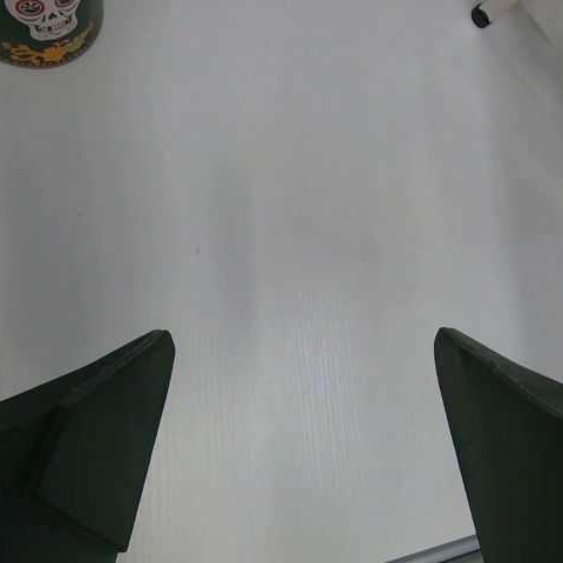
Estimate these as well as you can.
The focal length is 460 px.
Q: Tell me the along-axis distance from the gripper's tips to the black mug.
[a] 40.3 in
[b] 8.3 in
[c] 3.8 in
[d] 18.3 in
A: [b] 8.3 in
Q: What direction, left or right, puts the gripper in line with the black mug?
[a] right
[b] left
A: [b] left
